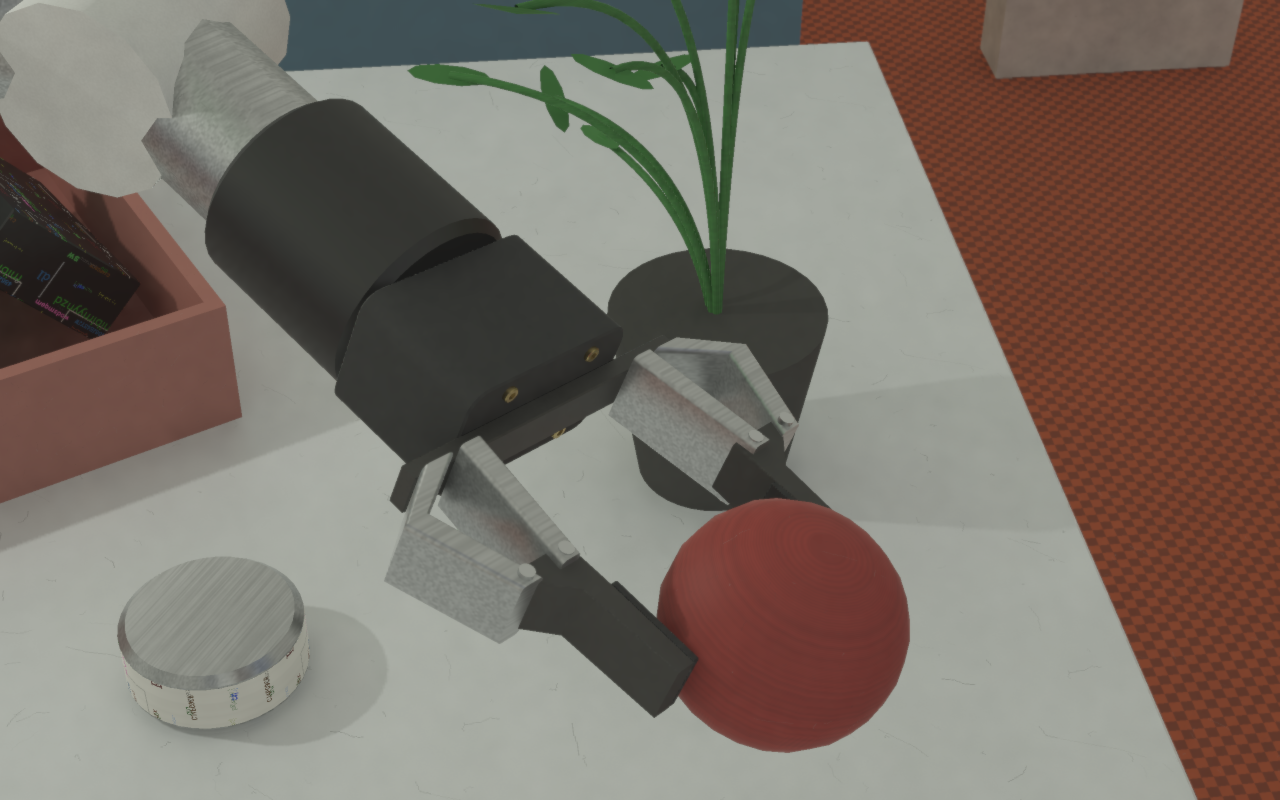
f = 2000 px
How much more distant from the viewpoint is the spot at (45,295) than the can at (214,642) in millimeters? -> approximately 159 mm
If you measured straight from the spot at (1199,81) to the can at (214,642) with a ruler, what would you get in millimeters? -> approximately 2147 mm
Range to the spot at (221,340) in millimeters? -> approximately 1045 mm
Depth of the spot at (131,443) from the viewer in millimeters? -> approximately 1050 mm
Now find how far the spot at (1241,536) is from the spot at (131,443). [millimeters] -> approximately 1322 mm
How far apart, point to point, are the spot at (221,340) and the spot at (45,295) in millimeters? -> approximately 102 mm
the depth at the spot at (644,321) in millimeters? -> approximately 987 mm
